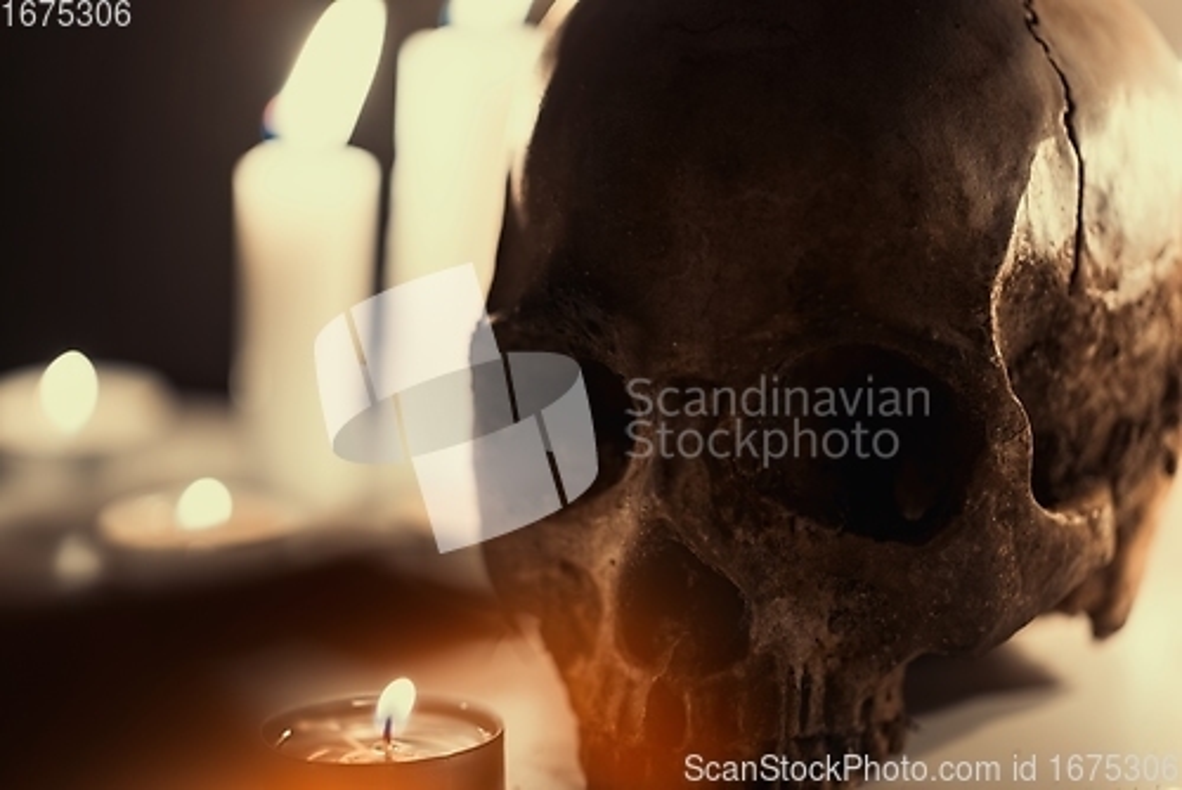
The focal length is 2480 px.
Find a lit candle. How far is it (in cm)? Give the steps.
Pixel: (192, 523)
Endpoints: (100, 533), (299, 514)
Size in the image = sqrt((299 - 100)^2 + (533 - 514)^2) = 200 px
Real size ≈ 3.9 cm
Distance from the camera = focal length * real size / size in the image = 2480 * 3.9 / 200 = 48.4 cm
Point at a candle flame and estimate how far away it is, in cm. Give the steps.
Pixel: (69, 391)
Endpoints: (67, 434), (72, 351)
Size in the image = sqrt((72 - 67)^2 + (434 - 351)^2) = 83 px
Real size ≈ 1.5 cm
Distance from the camera = focal length * real size / size in the image = 2480 * 1.5 / 83 = 44.8 cm
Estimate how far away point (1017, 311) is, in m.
0.386
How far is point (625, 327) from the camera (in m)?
0.382
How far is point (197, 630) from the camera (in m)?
0.459
